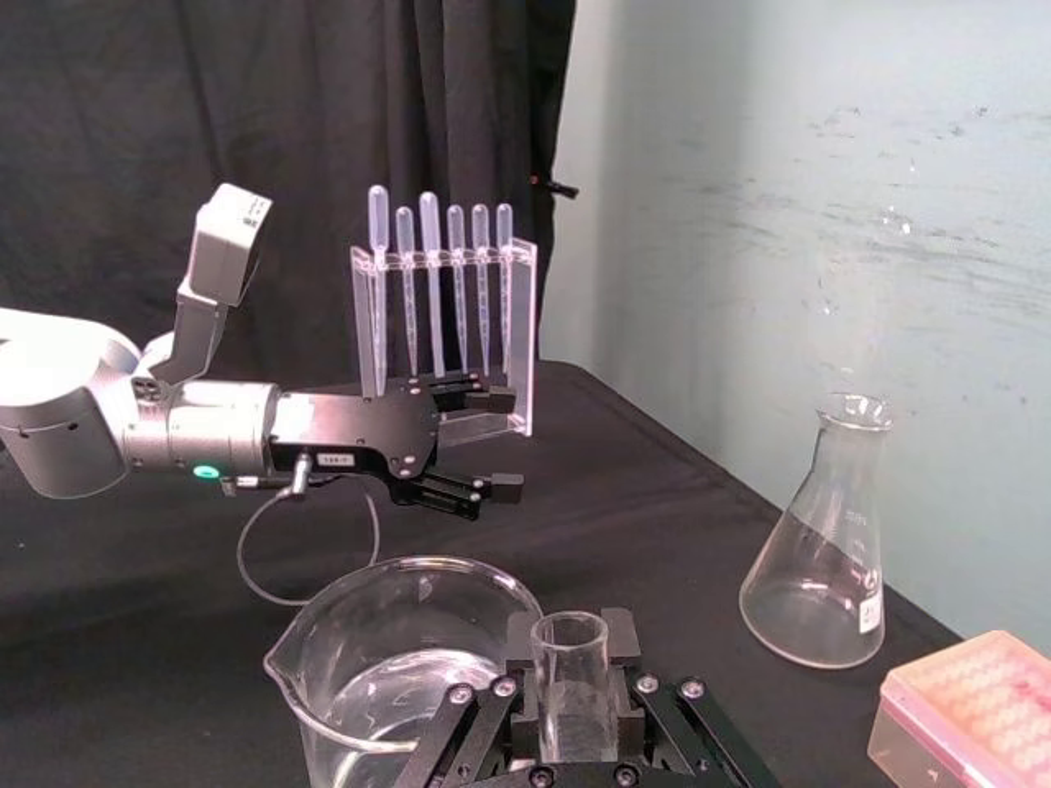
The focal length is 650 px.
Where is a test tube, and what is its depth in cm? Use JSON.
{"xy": [570, 683], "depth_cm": 14.6}
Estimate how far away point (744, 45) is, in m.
0.851
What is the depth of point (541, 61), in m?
1.069
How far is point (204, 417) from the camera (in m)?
0.362
